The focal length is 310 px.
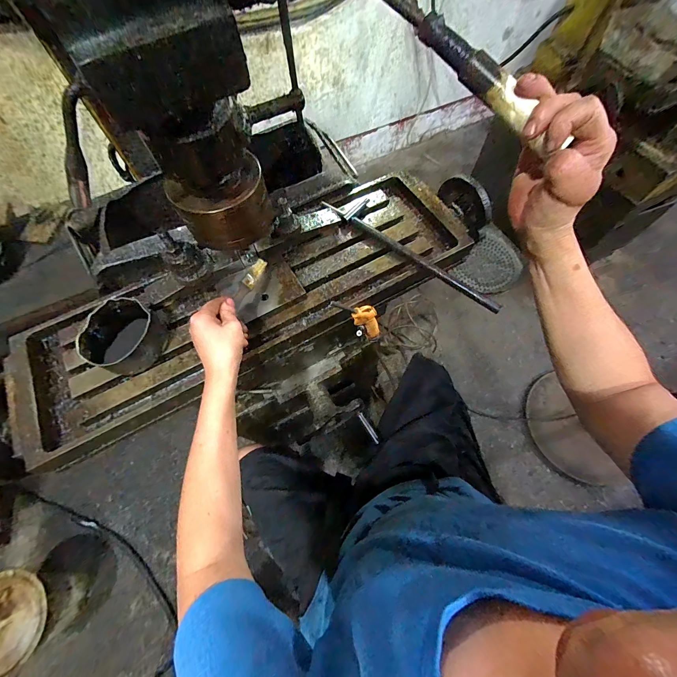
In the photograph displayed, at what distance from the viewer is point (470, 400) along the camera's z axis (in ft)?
4.538

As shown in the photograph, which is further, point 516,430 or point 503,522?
point 516,430

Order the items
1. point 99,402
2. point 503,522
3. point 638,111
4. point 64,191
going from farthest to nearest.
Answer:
point 64,191
point 638,111
point 99,402
point 503,522

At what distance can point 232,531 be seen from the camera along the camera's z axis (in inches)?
13.05

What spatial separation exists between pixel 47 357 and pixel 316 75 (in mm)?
1597

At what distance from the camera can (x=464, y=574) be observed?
0.778ft

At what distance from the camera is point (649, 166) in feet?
3.778

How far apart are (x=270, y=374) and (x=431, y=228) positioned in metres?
0.451

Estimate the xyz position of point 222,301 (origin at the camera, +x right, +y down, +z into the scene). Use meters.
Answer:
(-0.161, -0.052, 0.433)

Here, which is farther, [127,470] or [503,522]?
[127,470]

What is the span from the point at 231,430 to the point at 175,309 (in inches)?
10.79

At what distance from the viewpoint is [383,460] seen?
0.615 m

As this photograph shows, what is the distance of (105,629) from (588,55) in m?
2.674

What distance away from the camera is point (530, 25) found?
68.85 inches

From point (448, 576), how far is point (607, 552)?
4.28 inches

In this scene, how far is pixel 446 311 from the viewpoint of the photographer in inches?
58.07

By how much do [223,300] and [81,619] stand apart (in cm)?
138.9

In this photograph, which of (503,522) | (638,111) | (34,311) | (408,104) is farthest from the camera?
(408,104)

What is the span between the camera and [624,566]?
0.195 m

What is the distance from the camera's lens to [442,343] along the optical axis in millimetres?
1462

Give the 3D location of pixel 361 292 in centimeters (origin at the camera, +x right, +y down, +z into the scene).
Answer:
(4.3, -8.4, 56.9)

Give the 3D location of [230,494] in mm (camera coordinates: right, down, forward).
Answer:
(-120, 173, 346)

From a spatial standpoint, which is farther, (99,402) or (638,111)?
(638,111)
